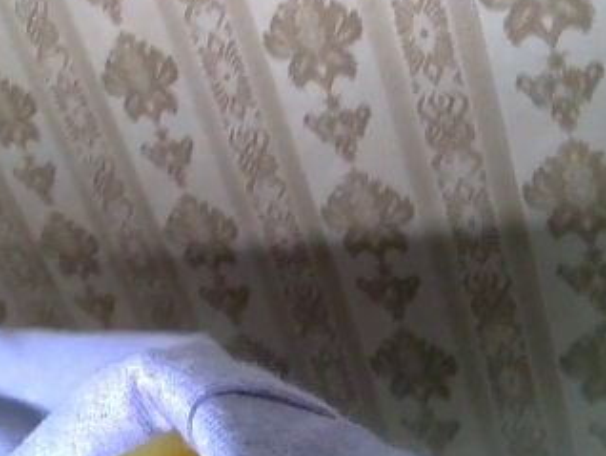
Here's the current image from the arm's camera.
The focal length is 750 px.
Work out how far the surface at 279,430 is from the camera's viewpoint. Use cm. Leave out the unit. 8.7
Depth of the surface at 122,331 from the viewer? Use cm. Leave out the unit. 68.9
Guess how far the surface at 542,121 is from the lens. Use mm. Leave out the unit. 463
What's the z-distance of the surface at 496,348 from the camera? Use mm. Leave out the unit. 560
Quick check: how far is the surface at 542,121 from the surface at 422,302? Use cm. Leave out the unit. 16.5
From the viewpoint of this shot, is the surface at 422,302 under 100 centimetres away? yes
